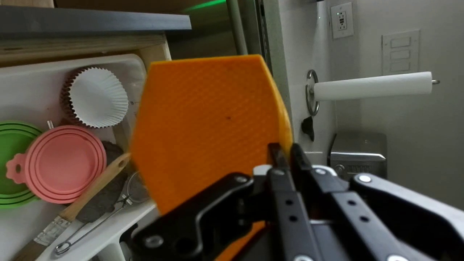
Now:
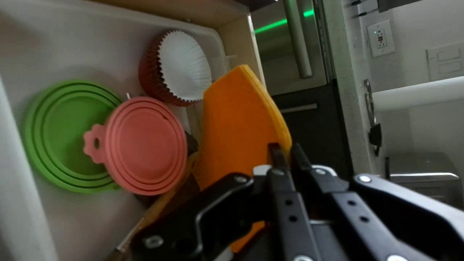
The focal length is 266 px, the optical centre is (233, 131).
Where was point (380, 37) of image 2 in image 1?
[342, 19]
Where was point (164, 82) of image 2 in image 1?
[74, 112]
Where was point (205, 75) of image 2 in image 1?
[122, 99]
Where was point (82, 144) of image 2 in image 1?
[4, 171]
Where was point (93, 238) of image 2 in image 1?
[22, 236]
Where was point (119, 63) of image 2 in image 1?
[39, 97]
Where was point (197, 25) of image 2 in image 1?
[113, 55]
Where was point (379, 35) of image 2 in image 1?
[341, 17]
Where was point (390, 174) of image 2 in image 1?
[331, 152]
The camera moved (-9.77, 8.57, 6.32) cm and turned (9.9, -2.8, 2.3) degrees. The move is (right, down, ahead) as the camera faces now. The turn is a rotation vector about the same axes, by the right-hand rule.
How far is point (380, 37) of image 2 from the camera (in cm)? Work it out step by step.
Match in image 1: (342, 19)
Lens distortion: small
Without the rotation = (342, 19) rotated by (-9.9, 2.8, -2.3) degrees = (347, 64)
Disparity in x = 347 - 380 = -33 px
Pixels from centre = 347 - 233 = 114 px
Depth = (focal length * move right - pixels from centre * move ahead) / disparity = (266 * (-9.77) - 114 * 6.32) / (-33) = (-2598.82 - 720.48) / (-33) = -3319.3 / (-33) = 100.6 cm
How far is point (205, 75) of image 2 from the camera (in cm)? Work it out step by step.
Match in image 1: (122, 99)
Lens distortion: small
Without the rotation = (122, 99) rotated by (-9.9, 2.8, -2.3) degrees = (137, 149)
Disparity in y = 149 - 75 = 74 px
Pixels from centre = 149 - 131 = 18 px
Depth = (focal length * move down - pixels from centre * move ahead) / disparity = (266 * 8.57 - 18 * 6.32) / 74 = (2279.62 - 113.76) / 74 = 2165.86 / 74 = 29.3 cm
